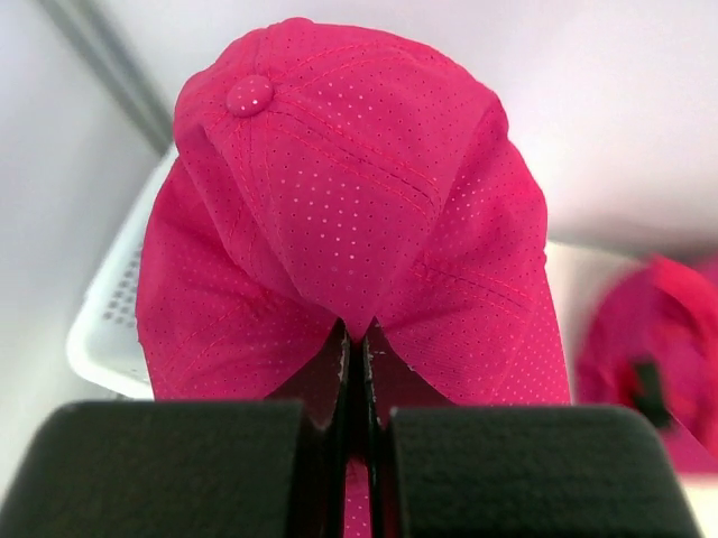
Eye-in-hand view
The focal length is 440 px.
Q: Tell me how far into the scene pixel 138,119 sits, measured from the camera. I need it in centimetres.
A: approximately 42.2 cm
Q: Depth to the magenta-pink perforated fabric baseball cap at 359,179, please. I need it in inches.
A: approximately 4.7 in
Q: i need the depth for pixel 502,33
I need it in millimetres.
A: approximately 276 mm
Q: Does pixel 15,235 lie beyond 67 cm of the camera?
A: no
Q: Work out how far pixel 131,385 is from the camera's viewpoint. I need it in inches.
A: approximately 13.8 in
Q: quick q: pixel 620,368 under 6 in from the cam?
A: no
